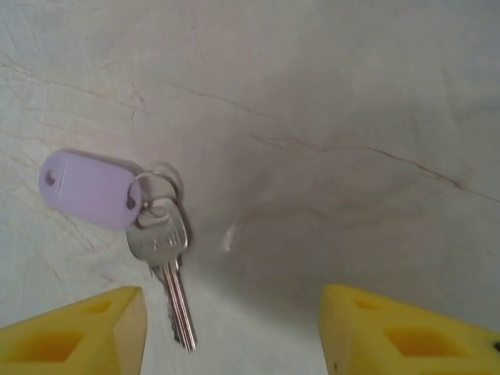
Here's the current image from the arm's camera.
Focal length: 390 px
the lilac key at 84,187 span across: 2.3 cm
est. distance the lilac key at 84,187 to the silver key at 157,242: 3.6 cm
